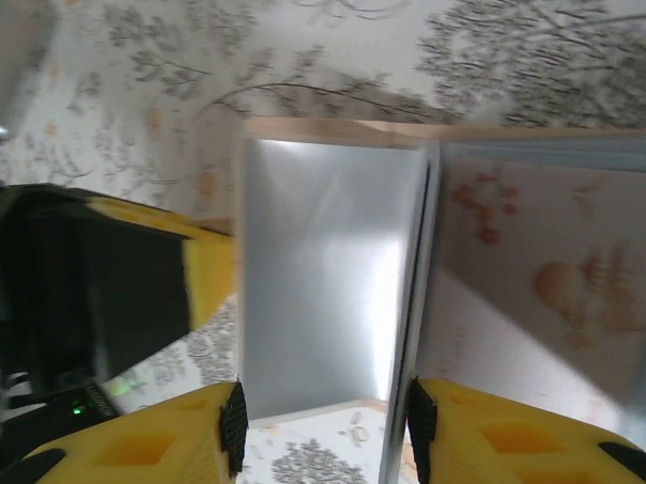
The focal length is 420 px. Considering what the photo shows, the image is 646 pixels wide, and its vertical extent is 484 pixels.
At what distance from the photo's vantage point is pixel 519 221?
118mm

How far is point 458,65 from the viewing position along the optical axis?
129 millimetres

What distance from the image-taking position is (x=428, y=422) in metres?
0.080

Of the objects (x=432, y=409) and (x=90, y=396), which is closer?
(x=432, y=409)

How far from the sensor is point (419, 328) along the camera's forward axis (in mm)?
139

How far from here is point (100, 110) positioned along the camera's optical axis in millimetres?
272

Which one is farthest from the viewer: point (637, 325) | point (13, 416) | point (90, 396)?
point (90, 396)

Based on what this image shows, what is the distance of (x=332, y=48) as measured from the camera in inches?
6.16

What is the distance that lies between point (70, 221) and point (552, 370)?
0.147 metres

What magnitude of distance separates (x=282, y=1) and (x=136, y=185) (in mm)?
146

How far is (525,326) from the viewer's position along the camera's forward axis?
119 mm

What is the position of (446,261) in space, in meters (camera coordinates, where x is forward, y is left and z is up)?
(0.133, -0.039, -0.006)

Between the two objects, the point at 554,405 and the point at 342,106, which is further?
the point at 342,106

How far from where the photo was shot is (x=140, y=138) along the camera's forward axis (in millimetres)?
245

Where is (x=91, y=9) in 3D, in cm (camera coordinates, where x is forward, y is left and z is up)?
(26.2, 14.7, 14.8)

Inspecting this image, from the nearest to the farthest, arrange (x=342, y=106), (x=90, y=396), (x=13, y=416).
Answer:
(x=342, y=106) < (x=13, y=416) < (x=90, y=396)

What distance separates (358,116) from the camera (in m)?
0.153

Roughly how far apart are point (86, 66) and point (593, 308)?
0.315 metres

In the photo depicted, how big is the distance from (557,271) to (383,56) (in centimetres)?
9.0

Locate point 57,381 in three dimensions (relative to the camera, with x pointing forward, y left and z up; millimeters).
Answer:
(138, 89, -47)

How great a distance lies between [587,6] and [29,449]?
373mm

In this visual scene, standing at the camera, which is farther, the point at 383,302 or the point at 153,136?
the point at 153,136

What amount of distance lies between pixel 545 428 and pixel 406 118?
0.342 ft
